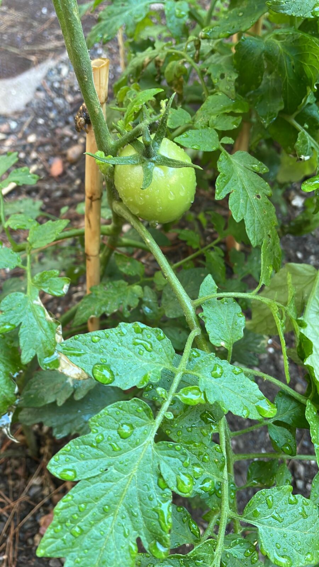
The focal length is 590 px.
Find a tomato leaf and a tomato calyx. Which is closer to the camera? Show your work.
Tomato leaf: at (121, 354), depth ≈ 36.0 cm
Tomato calyx: at (146, 152), depth ≈ 40.5 cm
Comparison: 36.0 < 40.5
Answer: tomato leaf
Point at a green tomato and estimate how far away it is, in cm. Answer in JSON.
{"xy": [161, 189], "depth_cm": 42.1}
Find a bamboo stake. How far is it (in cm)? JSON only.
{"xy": [94, 189], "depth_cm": 50.5}
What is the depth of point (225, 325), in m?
0.411
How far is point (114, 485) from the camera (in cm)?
33.3
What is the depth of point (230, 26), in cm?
49.1
